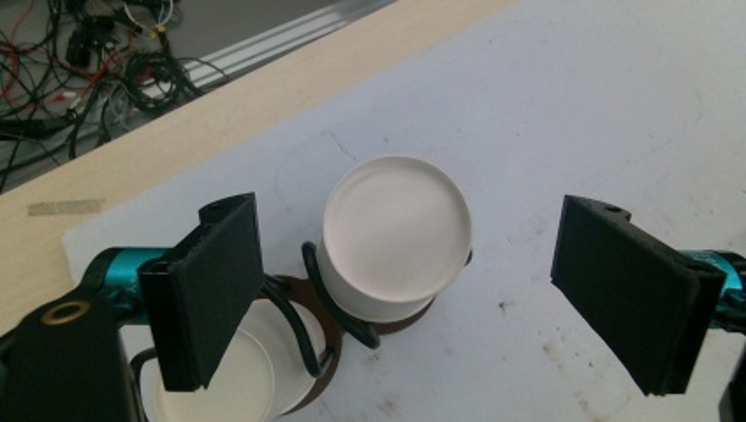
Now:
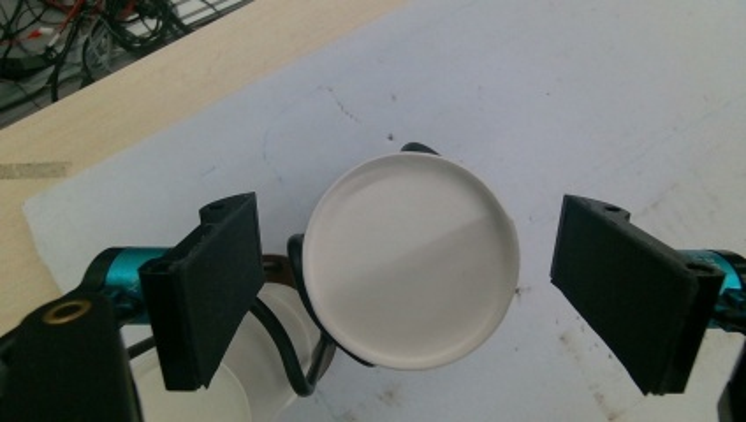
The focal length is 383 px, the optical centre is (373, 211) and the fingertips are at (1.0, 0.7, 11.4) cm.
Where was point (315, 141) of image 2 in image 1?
[319, 177]
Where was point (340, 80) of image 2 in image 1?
[340, 125]
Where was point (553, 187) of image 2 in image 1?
[527, 213]
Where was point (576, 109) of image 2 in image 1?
[542, 147]
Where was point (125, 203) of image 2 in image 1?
[153, 232]
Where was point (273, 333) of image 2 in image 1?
[291, 320]
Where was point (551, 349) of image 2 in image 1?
[536, 358]
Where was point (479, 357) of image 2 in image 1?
[470, 368]
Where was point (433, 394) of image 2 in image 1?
[430, 404]
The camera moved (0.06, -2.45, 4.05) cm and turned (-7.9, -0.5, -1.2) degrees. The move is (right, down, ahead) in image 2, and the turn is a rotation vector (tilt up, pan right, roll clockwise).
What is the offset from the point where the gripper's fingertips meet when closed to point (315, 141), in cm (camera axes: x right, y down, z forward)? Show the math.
Same point in image 1: (319, 177)
Lens distortion: small
Corrected for the turn = (319, 177) rotated by (7.9, 0.5, 1.2) degrees = (323, 122)
Parallax in y = 122 − 141 = -19 px
Pixels from centre = 122 − 211 = -89 px
Depth = (focal length × move down − pixels from centre × move ahead) ÷ parallax = (383 × (-2.45) − (-89) × 4.05) ÷ (-19) = (-938.35 − (-360.45)) ÷ (-19) = -577.9 ÷ (-19) = 30.4 cm
Right of the camera = (x − centre x) × depth ÷ focal length = (315 − 373) × 30.4 ÷ 383 = -4.6 cm
Down from the camera = (y − centre y) × depth ÷ focal length = (141 − 211) × 30.4 ÷ 383 = -5.6 cm
From the fingertips = (right, down, depth) − fingertips = (-4.6, -5.6, 30.4) − (1.0, 0.7, 11.4) = (-5.6, -6.3, 19.0) cm
Is that point where the fingertips would close? no
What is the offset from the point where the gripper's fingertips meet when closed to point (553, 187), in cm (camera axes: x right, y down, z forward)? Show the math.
Same point in image 1: (527, 213)
Lens distortion: small
Corrected for the turn = (527, 213) rotated by (7.9, 0.5, 1.2) degrees = (533, 163)
Parallax in y = 163 − 187 = -24 px
Pixels from centre = 163 − 211 = -48 px
Depth = (focal length × move down − pixels from centre × move ahead) ÷ parallax = (383 × (-2.45) − (-48) × 4.05) ÷ (-24) = (-938.35 − (-194.4)) ÷ (-24) = -743.95 ÷ (-24) = 31.0 cm
Right of the camera = (x − centre x) × depth ÷ focal length = (553 − 373) × 31.0 ÷ 383 = 14.6 cm
Down from the camera = (y − centre y) × depth ÷ focal length = (187 − 211) × 31.0 ÷ 383 = -1.9 cm
From the fingertips = (right, down, depth) − fingertips = (14.6, -1.9, 31.0) − (1.0, 0.7, 11.4) = (13.6, -2.6, 19.6) cm
Is that point where the fingertips would close? no
